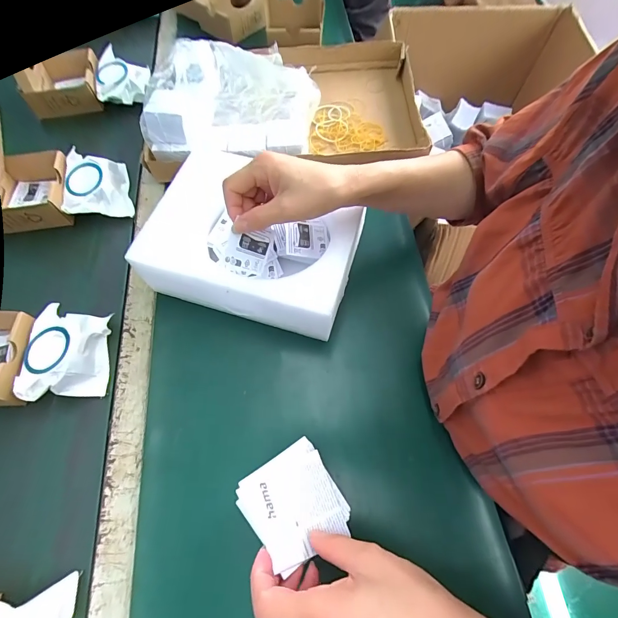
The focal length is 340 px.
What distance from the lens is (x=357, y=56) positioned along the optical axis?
558 millimetres

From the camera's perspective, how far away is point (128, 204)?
50.1cm

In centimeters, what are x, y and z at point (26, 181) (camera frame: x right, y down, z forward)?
(-42.9, -19.4, 52.0)

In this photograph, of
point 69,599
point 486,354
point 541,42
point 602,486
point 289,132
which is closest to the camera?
point 602,486

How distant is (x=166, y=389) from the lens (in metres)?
0.39

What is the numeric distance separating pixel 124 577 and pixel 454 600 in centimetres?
29.0

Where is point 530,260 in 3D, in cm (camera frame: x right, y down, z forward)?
(15.5, -3.4, 24.0)

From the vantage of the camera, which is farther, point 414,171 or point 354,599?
point 414,171

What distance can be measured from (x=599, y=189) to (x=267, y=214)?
0.817ft

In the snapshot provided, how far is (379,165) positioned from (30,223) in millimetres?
479

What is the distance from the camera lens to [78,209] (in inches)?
18.44

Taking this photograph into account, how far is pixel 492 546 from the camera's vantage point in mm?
313

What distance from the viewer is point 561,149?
258 millimetres

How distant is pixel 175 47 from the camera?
528 mm

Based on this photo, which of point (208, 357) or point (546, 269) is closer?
point (546, 269)

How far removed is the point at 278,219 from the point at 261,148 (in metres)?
0.21

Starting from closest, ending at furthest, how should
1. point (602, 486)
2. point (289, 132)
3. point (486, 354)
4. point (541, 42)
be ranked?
point (602, 486) → point (486, 354) → point (289, 132) → point (541, 42)

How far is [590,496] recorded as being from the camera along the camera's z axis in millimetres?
182

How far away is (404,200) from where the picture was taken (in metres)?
0.37

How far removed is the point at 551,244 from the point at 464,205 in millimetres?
189

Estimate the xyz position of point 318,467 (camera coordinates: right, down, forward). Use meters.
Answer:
(0.009, 0.146, 0.315)

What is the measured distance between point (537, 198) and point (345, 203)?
0.533ft

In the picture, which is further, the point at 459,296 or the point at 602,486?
the point at 459,296
